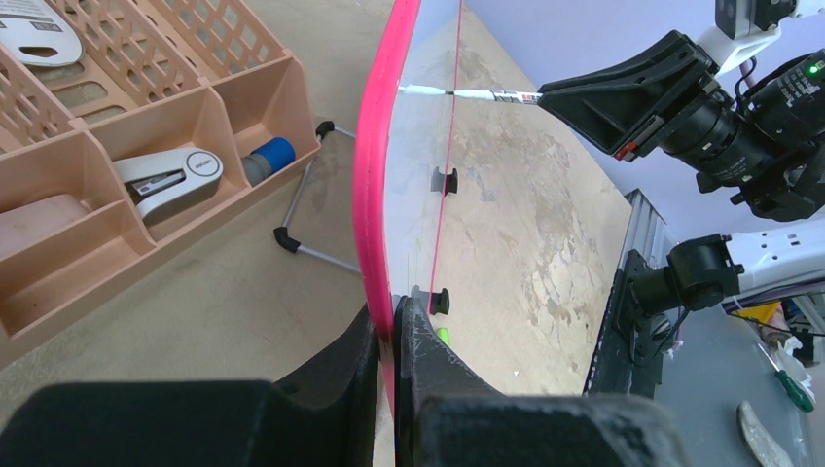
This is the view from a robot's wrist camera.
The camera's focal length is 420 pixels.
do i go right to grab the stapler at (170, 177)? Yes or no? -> No.
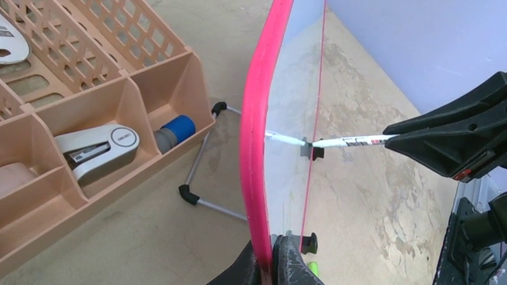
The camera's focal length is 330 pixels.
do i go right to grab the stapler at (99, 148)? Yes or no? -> No.
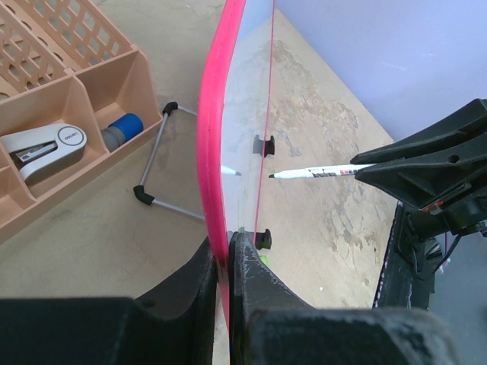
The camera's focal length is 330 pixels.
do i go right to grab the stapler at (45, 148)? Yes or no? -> No.
